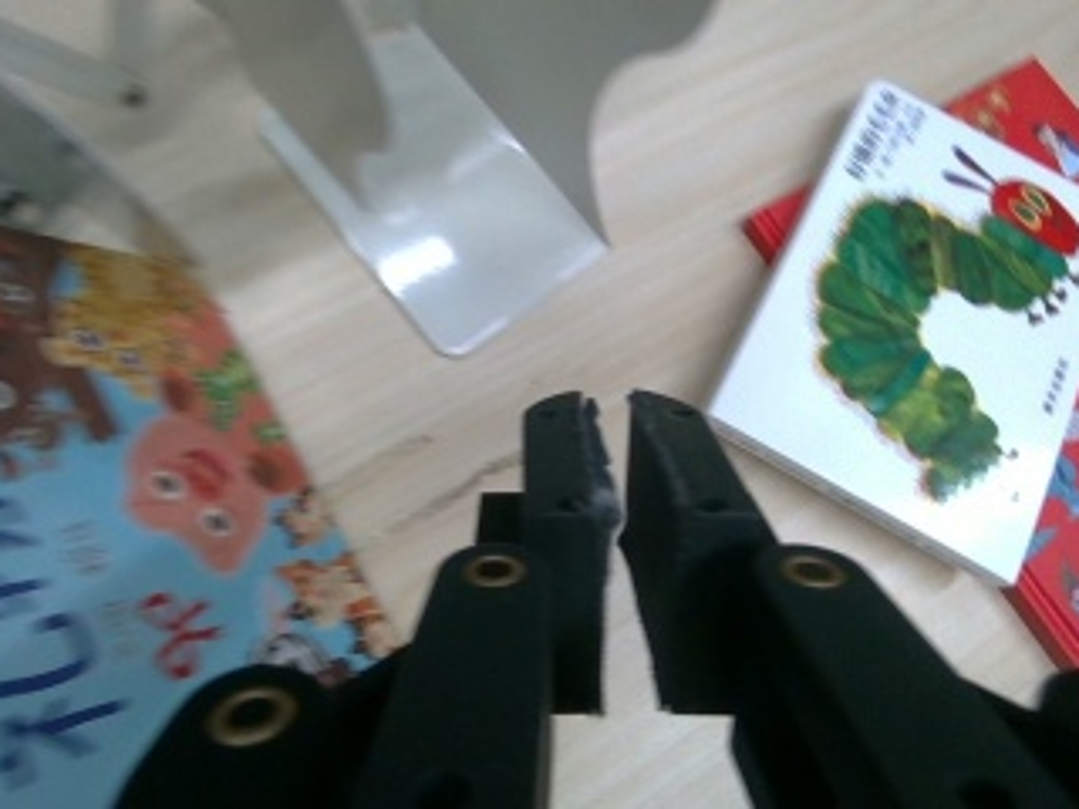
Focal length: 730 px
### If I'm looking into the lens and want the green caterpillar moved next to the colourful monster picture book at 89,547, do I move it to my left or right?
right

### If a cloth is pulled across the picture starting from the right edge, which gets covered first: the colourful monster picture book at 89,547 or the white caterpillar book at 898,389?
the white caterpillar book

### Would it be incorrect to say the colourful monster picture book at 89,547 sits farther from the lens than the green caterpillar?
yes

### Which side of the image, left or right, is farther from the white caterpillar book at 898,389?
left

